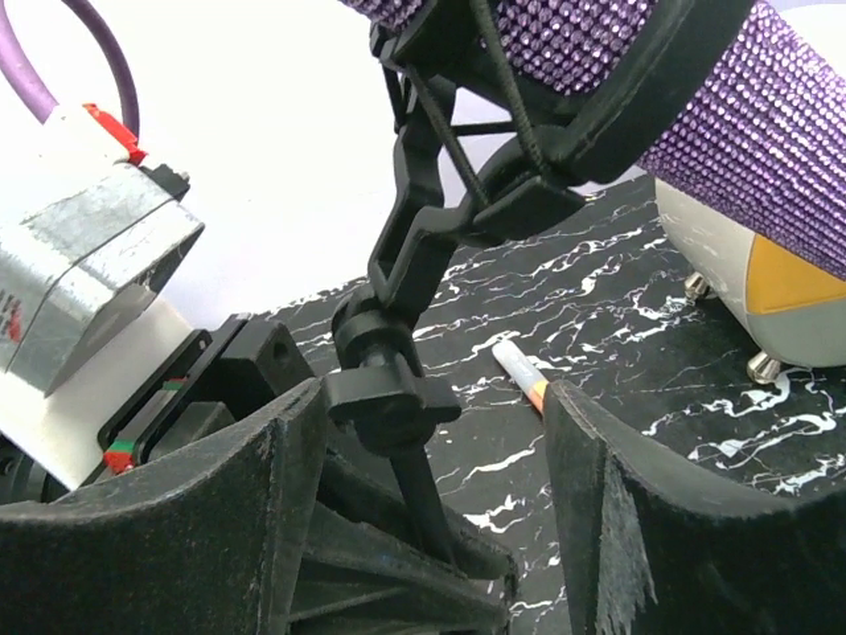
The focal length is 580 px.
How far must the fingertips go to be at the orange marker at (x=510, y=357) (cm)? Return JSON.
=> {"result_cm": 39.9}
